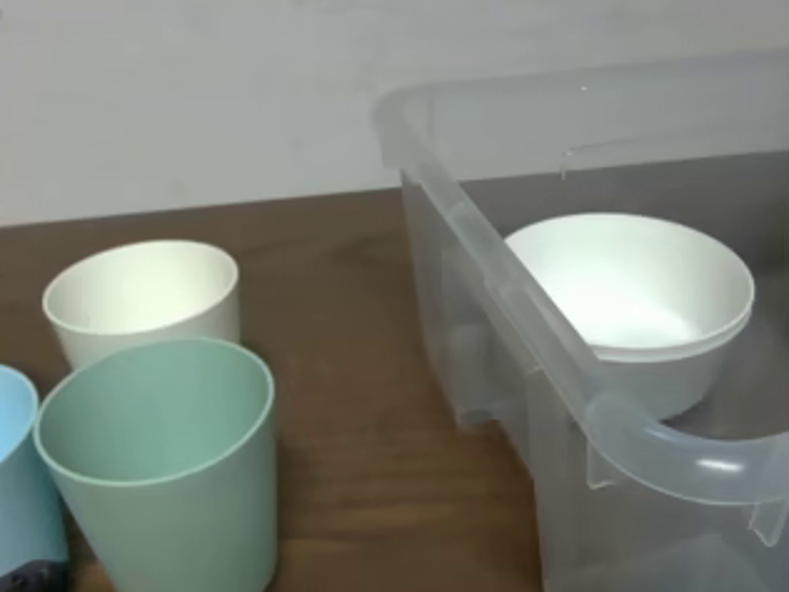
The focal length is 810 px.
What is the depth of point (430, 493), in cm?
34.7
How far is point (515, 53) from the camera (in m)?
0.578
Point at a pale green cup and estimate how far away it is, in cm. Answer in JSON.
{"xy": [156, 420], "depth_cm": 30.8}
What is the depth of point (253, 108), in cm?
57.1
